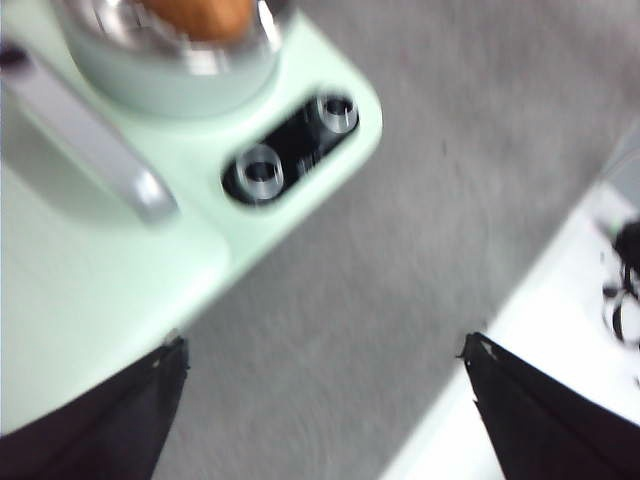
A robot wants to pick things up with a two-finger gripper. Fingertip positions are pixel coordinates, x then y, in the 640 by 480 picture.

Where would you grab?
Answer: [[334, 160], [337, 68]]

